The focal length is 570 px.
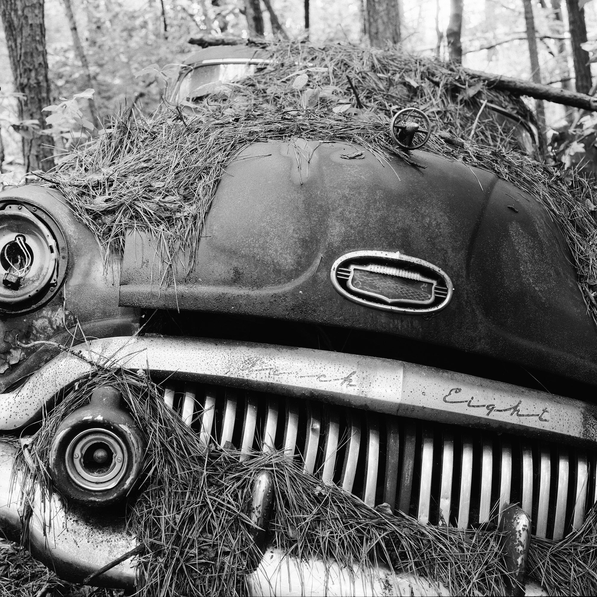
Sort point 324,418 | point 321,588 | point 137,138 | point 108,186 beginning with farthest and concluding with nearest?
point 137,138, point 108,186, point 324,418, point 321,588

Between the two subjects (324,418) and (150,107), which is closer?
(324,418)

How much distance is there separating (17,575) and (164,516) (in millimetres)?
765

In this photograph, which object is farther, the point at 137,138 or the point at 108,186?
the point at 137,138

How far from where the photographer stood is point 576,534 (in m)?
1.62

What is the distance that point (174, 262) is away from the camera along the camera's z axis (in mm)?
1626

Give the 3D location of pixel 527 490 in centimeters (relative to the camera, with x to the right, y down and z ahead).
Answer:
(65, 55, 162)

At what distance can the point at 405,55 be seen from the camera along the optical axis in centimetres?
345

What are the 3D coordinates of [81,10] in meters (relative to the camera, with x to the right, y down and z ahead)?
(-3.95, -5.25, 10.38)

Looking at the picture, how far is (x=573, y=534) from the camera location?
1629 mm

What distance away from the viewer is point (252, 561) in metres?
1.43

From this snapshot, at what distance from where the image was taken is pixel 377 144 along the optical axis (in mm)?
1919

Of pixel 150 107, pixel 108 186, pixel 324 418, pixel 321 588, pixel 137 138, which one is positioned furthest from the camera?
pixel 150 107

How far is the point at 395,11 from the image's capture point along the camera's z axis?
220 inches

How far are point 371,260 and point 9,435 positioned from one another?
3.87 ft

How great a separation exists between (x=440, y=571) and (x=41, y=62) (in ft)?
14.1

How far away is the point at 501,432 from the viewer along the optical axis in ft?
5.22

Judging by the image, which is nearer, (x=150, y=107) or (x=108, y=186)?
(x=108, y=186)

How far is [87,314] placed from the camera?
68.7 inches

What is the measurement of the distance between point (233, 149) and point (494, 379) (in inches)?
45.1

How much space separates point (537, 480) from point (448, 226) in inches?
31.6

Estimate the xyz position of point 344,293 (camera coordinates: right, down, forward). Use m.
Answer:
(0.13, -0.01, 1.57)

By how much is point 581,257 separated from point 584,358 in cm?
42
